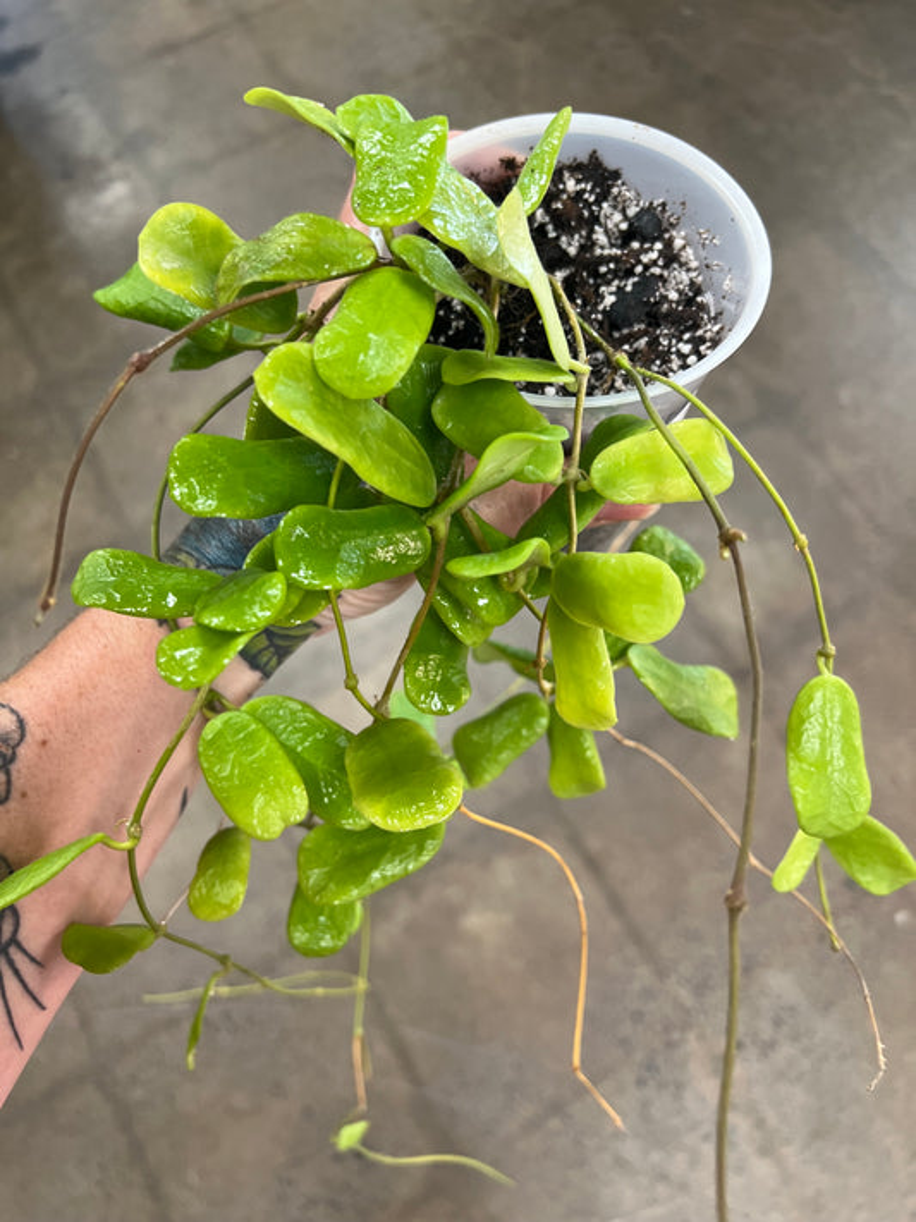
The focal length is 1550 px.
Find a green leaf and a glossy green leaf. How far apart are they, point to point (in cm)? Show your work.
Green leaf: at (346, 425), depth ≈ 42.7 cm
Glossy green leaf: at (531, 274), depth ≈ 42.2 cm
Offset across the image ≈ 6.5 cm
Depth offset = 42.7 - 42.2 = 0.5 cm
Total distance = sqrt(offset across the image^2 + depth offset^2) = sqrt(6.5^2 + 0.5^2) = 6.5 cm
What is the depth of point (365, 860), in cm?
49.1
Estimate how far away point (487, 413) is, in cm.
45.5
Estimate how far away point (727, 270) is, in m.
0.612
